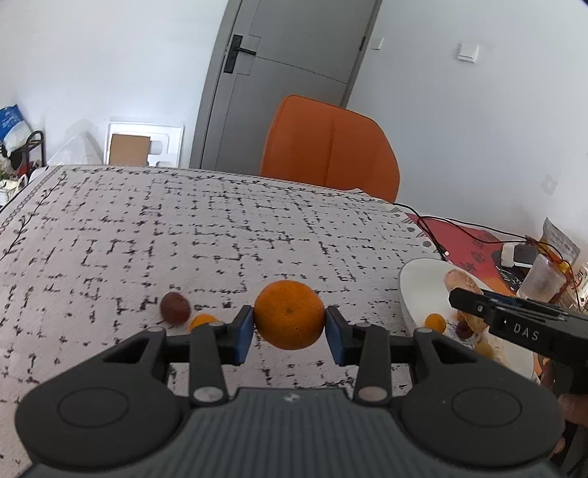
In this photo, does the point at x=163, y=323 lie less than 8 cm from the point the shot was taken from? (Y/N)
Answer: N.
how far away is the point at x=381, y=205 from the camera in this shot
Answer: 55.1 cm.
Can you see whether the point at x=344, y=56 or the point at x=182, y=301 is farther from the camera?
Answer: The point at x=344, y=56.
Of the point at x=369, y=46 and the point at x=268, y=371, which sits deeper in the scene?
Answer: The point at x=369, y=46.
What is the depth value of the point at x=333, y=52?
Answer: 142.1 cm.
